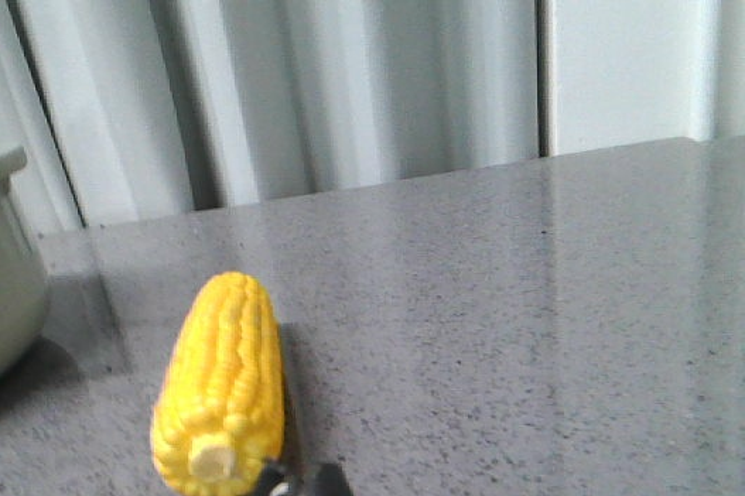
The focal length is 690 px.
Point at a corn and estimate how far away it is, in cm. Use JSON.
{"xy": [218, 410], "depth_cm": 24.0}
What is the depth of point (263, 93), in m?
0.641
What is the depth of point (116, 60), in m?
0.623
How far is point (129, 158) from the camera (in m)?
0.662
